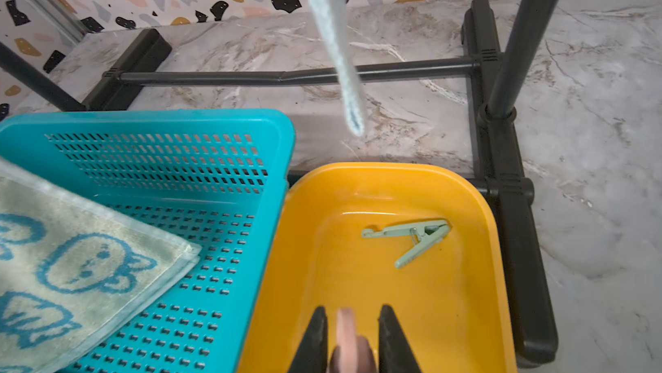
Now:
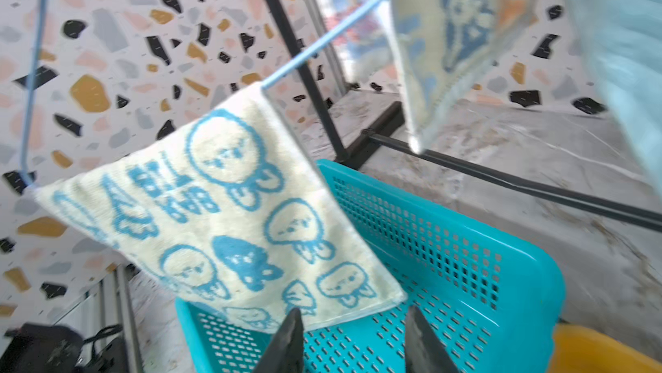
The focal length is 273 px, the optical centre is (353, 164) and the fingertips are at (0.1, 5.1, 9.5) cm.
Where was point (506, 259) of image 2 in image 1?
[255, 135]
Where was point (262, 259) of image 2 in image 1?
out of view
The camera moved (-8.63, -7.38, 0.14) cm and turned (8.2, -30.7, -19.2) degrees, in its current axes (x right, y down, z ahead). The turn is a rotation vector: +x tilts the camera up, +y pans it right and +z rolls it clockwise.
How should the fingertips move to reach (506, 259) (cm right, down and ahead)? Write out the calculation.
Match in image 1: (255, 135)
Lens distortion: small
Without the rotation = (255, 135) rotated by (-8.2, 30.7, 19.2) degrees = (411, 170)
Disparity in x = 411 - 506 = -95 px
Pixels from centre = 411 - 353 = 58 px
Depth = (focal length × move right - pixels from centre × move ahead) / disparity = (273 × (-8.63) - 58 × 0.14) / (-95) = (-2355.99 - 8.12) / (-95) = -2364.11 / (-95) = 24.9 cm
Right of the camera ≈ 13.9 cm
Down from the camera ≈ 8.0 cm
From the fingertips = (right, down, depth) - fingertips = (13.9, 8.0, 24.9) - (0.1, 5.1, 9.5) = (13.8, 2.9, 15.4) cm
Is that point where the fingertips would close? no
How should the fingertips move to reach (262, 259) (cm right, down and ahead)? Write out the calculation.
Match in image 1: out of view, so can't triangulate
Depth ≈ 22.7 cm
Right of the camera ≈ -7.6 cm
Down from the camera ≈ 7.3 cm
From the fingertips = (right, down, depth) - fingertips = (-7.6, 7.3, 22.7) - (0.1, 5.1, 9.5) = (-7.7, 2.2, 13.2) cm
Is that point where the fingertips would close? no
